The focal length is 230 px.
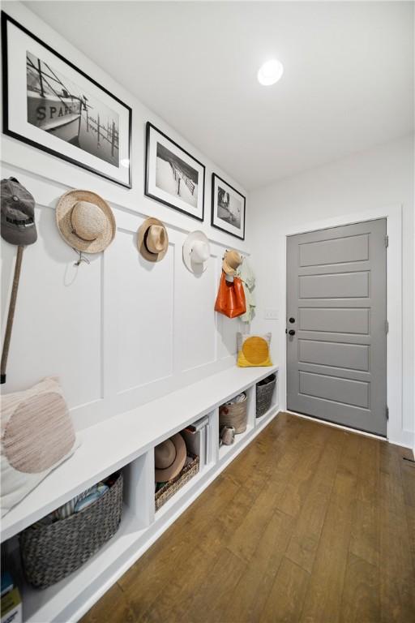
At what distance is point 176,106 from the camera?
1703 millimetres

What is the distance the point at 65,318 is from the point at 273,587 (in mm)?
1568

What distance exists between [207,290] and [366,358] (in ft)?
5.30

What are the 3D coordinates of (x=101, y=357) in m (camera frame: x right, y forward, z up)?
(-0.64, 1.41, -0.28)

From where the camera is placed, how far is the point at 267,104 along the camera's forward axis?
1680 millimetres

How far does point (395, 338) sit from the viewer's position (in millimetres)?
2018

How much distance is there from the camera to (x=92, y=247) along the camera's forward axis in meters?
1.34

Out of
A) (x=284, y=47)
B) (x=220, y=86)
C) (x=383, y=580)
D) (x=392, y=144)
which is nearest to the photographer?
(x=383, y=580)

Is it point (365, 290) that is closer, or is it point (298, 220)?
point (365, 290)

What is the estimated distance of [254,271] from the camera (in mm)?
2869

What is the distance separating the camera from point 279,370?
8.64 ft

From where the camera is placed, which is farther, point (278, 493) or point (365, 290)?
point (365, 290)

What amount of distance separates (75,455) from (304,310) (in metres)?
2.28

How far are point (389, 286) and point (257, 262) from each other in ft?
4.36

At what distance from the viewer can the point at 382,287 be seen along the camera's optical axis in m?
2.08

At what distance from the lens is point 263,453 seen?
6.15ft

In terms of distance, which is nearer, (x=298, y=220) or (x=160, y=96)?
(x=160, y=96)

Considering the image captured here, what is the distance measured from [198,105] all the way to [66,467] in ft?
7.68

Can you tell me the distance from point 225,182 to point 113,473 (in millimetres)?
2632

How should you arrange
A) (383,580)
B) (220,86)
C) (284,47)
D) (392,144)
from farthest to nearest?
1. (392,144)
2. (220,86)
3. (284,47)
4. (383,580)

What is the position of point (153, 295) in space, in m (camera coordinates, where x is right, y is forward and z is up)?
(-0.40, 1.72, 0.12)

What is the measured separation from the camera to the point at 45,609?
33.5 inches

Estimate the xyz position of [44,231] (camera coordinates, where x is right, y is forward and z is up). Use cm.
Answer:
(-82, 118, 40)
